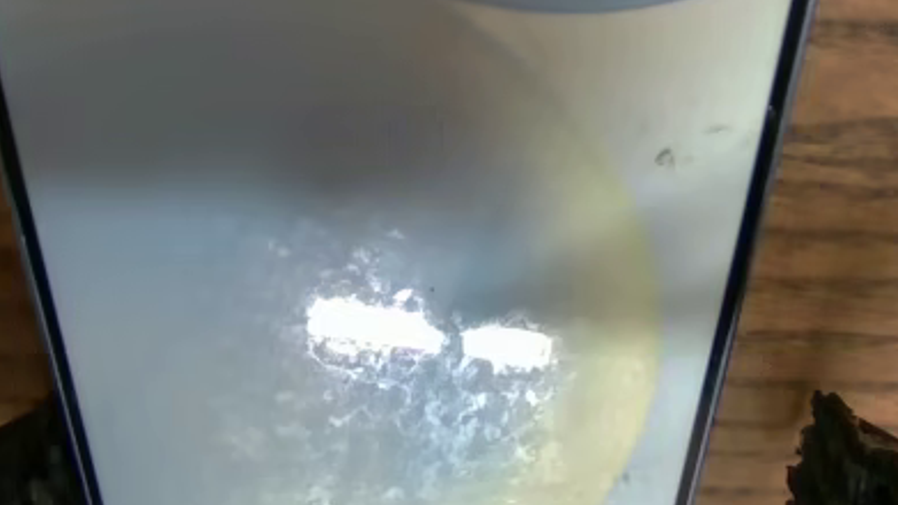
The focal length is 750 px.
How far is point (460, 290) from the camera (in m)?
0.08
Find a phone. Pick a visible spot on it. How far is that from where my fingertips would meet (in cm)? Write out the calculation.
Where the fingertips would meet: at (446, 444), depth ≈ 9.5 cm
Phone: at (389, 5), depth ≈ 6.6 cm
Ahead = object depth − fingertip depth = 6.6 − 9.5 = -2.9 cm
Right of the fingertips ≈ -0.5 cm
Down from the fingertips ≈ -4.9 cm
Total distance = √(ahead² + right² + down²) = √((-2.9)² + (-0.5)² + (-4.9)²) = 5.7 cm
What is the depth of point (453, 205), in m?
0.07
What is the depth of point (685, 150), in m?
0.07
